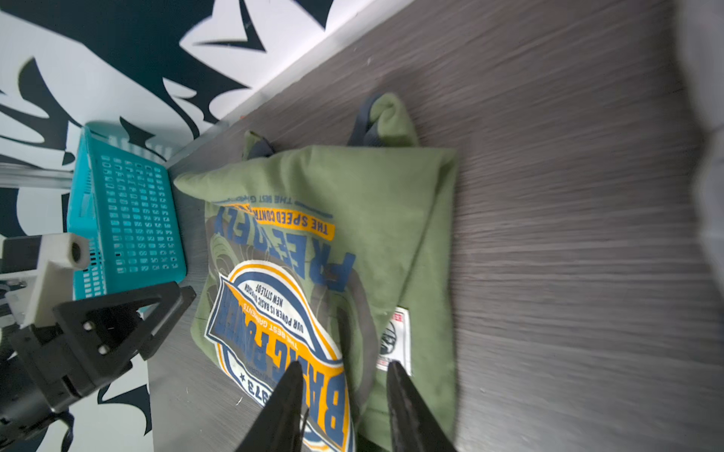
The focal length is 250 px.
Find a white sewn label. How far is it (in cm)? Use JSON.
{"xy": [396, 344], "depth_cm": 17.4}
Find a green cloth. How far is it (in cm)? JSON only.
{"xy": [365, 259], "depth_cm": 16.8}
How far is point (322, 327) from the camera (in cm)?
16.7
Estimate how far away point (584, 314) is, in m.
0.120
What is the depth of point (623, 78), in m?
0.110
